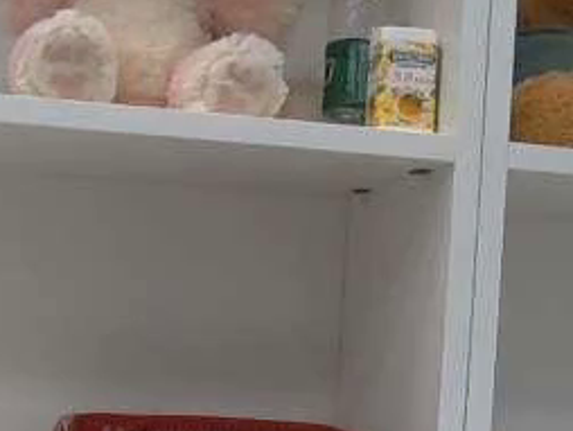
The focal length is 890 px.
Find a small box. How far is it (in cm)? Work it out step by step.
Pixel: (402, 53)
Endpoints: (368, 77), (438, 80)
Size in pixels = √((438 − 368)² + (80 − 77)²) = 70 px
True size ≈ 4.9 cm
Depth = focal length × true size / size in pixels = 890 × 4.9 / 70 = 62.3 cm
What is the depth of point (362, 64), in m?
0.672
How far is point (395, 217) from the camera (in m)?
0.705
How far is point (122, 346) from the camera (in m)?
0.798
